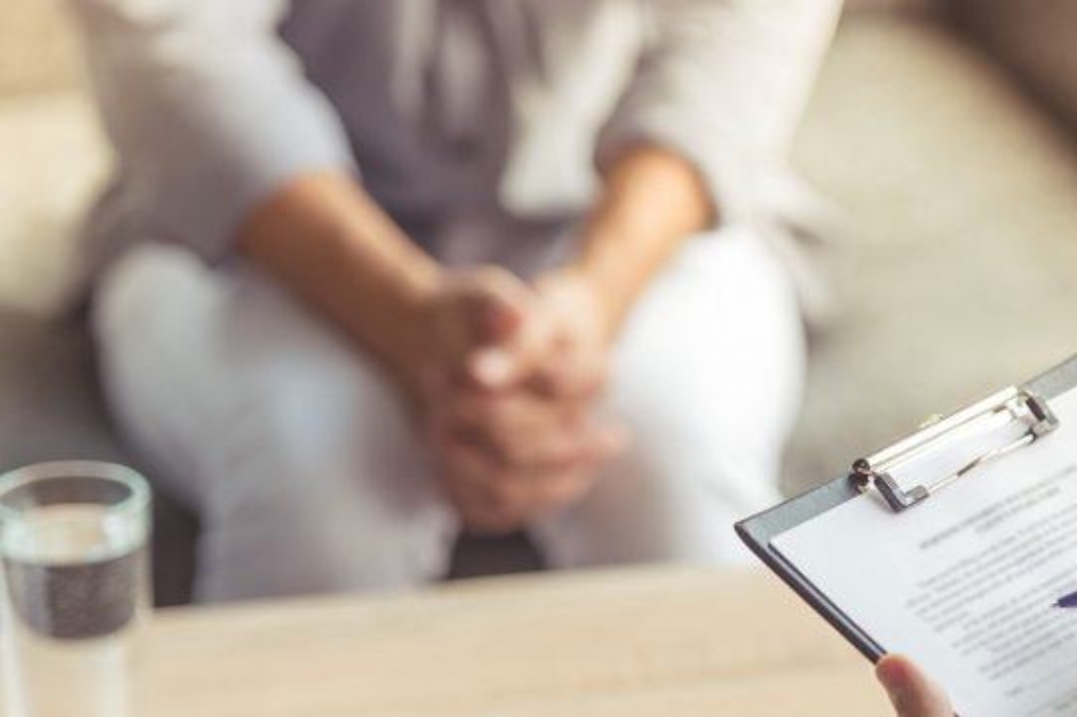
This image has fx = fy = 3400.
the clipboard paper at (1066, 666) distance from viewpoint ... 1.35 m
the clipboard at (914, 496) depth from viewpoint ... 1.36 m
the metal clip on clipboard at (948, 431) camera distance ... 1.39 m
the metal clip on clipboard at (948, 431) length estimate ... 0.08 m
